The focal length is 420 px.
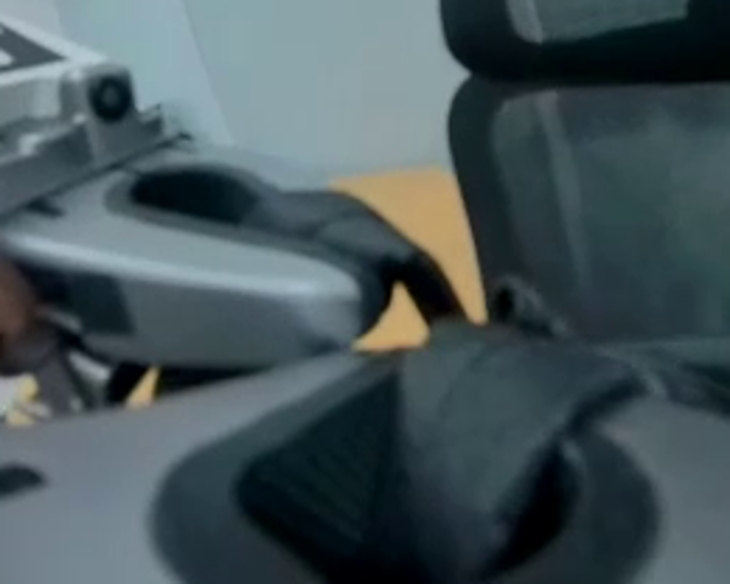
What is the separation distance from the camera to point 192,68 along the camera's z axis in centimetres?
128.5

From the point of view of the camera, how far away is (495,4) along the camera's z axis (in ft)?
0.75

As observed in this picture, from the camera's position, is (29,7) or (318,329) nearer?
(318,329)

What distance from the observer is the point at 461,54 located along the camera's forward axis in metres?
0.26

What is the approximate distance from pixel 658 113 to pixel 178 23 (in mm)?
1509

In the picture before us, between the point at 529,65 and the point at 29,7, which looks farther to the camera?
the point at 29,7

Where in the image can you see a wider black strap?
(470, 450)

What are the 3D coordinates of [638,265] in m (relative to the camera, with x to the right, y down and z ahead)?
(0.215, -0.010, 0.302)

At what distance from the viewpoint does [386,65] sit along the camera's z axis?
35.99 inches

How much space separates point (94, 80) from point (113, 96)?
1.0cm

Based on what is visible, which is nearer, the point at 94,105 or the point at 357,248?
the point at 357,248

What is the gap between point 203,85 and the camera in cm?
129.9

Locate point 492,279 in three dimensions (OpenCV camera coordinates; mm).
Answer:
(127, -9, 420)

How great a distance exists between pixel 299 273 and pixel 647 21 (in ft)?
0.86

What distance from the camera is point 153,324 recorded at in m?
0.11

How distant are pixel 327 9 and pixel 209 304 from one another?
106.3 centimetres

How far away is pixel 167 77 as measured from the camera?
4.556 feet

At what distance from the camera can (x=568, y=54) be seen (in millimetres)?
235
